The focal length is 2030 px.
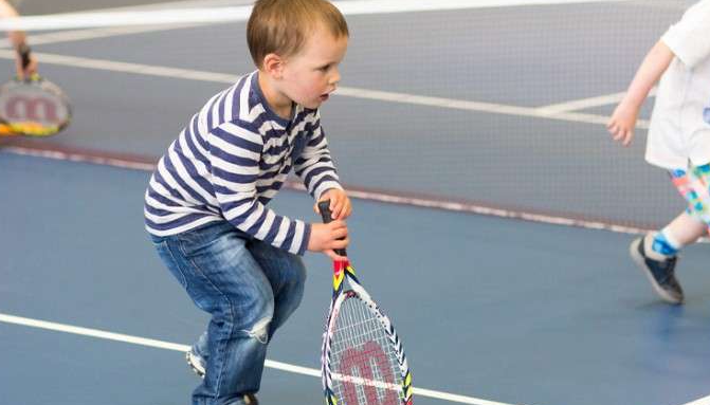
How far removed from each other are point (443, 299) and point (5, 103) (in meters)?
2.96

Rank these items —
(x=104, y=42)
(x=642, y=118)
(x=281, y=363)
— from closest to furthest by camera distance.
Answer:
(x=281, y=363) < (x=642, y=118) < (x=104, y=42)

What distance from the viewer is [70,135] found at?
28.4 ft

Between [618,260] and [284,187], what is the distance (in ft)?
5.14

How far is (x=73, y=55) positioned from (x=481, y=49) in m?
2.28

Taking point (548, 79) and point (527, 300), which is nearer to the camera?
point (527, 300)

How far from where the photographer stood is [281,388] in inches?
209

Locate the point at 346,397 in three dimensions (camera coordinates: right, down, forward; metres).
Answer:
(-0.02, 0.45, 4.75)

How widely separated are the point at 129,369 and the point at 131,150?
9.91 ft

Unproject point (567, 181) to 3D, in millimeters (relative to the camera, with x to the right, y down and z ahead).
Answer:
(832, -83, 7962)

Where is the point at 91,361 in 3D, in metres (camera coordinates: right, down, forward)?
(-0.71, 0.43, 5.48)

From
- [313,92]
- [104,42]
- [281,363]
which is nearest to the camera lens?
[313,92]

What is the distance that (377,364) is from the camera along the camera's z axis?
15.8ft

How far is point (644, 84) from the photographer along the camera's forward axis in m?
5.74

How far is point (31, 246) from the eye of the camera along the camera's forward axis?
6.71 metres

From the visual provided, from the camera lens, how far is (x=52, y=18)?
8.22 metres

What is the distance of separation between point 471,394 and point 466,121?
405cm

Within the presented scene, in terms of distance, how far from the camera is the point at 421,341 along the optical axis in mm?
5748

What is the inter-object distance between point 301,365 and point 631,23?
7.42 metres

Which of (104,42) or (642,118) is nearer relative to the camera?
(642,118)

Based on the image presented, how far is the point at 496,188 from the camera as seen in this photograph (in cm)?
777

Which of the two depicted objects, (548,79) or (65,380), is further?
(548,79)

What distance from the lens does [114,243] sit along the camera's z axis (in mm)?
6787
